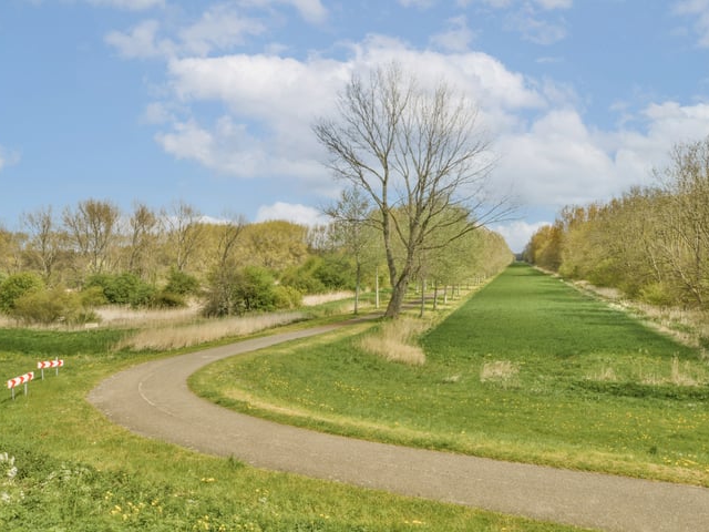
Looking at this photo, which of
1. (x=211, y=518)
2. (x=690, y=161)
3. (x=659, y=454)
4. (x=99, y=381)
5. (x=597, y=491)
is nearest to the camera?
(x=211, y=518)

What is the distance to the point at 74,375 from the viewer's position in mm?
18598

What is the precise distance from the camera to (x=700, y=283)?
40844mm

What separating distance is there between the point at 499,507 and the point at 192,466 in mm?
5146

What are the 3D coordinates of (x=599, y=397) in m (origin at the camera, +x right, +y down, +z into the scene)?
(8.29, 4.44, 18.71)

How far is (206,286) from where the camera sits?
40746 mm

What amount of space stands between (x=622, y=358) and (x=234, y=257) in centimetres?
2933

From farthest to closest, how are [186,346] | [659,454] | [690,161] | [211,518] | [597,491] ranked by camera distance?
[690,161]
[186,346]
[659,454]
[597,491]
[211,518]

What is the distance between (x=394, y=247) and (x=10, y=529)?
155ft

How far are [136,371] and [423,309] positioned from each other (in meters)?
31.8

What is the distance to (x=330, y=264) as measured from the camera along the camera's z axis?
60.1 metres

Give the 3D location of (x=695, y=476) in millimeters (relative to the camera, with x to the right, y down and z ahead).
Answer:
(5866, 3618, 9543)

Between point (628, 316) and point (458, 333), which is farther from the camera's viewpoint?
point (628, 316)

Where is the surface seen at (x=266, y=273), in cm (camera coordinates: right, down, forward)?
(-667, 55, 4171)

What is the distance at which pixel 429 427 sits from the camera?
42.8ft

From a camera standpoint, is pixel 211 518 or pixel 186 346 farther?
pixel 186 346

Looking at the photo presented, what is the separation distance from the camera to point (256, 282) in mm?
40831

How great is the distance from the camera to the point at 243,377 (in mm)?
18149

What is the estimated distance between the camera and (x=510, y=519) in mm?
7606

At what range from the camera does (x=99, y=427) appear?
1217 centimetres

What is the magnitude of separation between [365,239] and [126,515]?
37.3 m

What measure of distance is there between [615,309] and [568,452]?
45.7 m

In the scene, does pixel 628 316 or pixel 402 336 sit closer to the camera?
pixel 402 336
